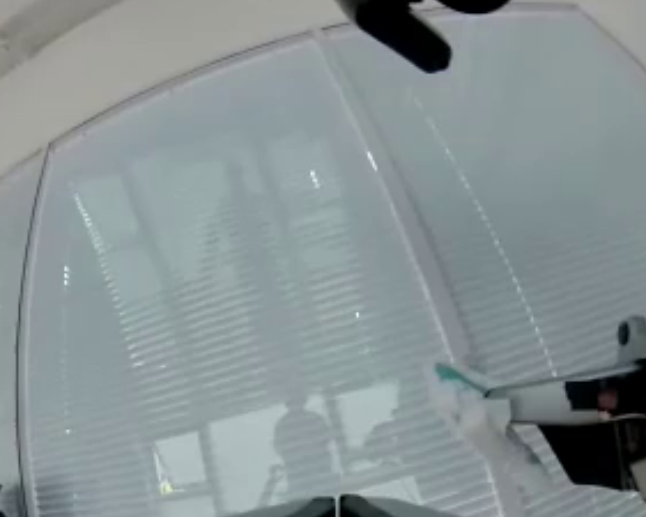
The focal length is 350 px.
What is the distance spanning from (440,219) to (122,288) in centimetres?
78.2

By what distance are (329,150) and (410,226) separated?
30.8 cm

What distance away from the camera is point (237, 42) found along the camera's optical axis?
48.41 inches

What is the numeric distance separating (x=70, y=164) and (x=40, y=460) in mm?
986

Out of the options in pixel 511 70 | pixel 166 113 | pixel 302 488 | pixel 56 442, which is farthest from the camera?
pixel 166 113

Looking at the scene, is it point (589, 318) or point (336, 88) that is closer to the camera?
point (589, 318)

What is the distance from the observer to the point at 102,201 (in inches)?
38.80

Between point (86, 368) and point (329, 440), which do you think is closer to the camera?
point (329, 440)

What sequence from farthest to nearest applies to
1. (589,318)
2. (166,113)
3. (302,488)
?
(166,113) > (589,318) > (302,488)

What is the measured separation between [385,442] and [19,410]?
953 mm

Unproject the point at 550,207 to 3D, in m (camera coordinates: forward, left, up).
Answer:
(0.734, -0.526, 0.138)

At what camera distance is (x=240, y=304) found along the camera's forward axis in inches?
29.12

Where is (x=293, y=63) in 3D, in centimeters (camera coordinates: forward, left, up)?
(113.4, 10.1, 65.8)

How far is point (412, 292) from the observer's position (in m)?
0.686

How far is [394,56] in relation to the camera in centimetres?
108.3

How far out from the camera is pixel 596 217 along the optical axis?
0.708 m

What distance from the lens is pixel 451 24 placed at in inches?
45.22

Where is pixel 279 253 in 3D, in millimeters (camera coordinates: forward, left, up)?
(781, 98, 12)

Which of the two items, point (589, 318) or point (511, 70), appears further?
point (511, 70)

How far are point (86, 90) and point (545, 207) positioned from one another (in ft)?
5.509

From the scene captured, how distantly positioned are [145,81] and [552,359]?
1593 mm

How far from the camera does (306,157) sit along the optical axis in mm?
907

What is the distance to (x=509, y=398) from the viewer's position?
0.662 ft
